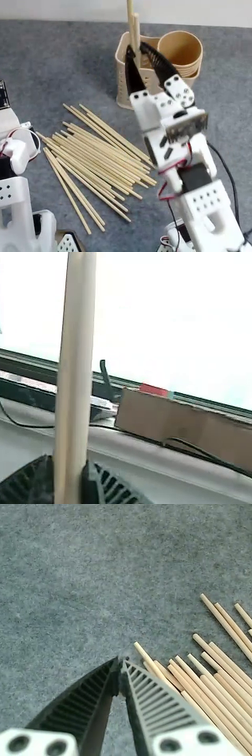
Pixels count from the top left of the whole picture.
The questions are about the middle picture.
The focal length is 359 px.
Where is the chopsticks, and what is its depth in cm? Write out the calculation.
Position in the image: (74, 350)
Edges: (56, 397), (90, 399)
Size in pixels = √((90 − 56)² + (399 − 397)²) = 34 px
Real size ≈ 1.2 cm
Distance = focal length × real size ÷ size in pixels = 359 × 1.2 ÷ 34 = 12.7 cm
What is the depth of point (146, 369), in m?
0.775
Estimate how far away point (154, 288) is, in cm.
71.9
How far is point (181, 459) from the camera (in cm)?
38.6
